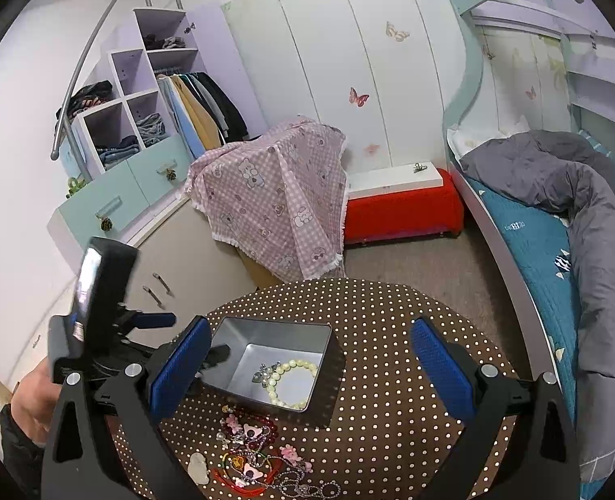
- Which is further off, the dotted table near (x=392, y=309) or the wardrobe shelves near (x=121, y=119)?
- Probably the wardrobe shelves.
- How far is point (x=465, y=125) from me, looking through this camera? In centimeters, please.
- 114.6 cm, roughly.
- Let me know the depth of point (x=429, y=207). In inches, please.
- Roughly 48.3 in.
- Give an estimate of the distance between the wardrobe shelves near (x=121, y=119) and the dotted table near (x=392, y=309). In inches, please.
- About 48.7 in apart.
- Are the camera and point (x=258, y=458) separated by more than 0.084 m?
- Yep.
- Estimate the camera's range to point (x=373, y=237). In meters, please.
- The camera is 1.429 m from point (x=373, y=237).
